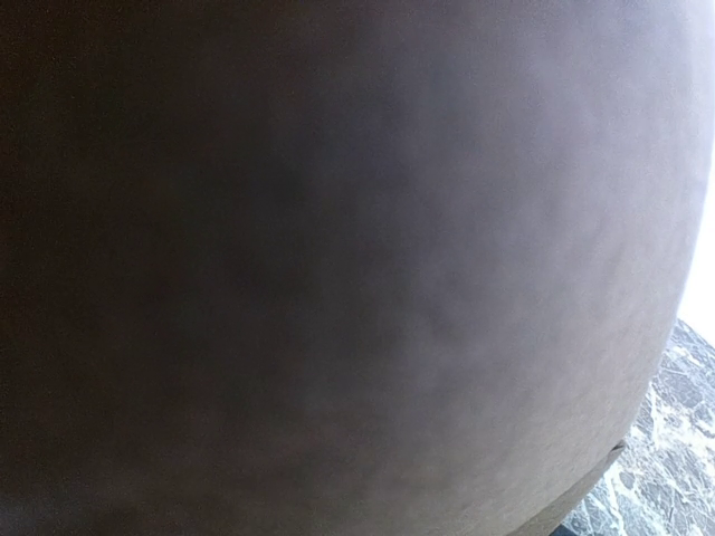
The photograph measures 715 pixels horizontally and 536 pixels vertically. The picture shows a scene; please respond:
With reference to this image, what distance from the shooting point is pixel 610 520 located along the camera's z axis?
0.174 meters

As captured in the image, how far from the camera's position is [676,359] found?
332 mm

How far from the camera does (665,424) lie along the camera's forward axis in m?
0.246

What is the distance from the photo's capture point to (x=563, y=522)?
0.180 m
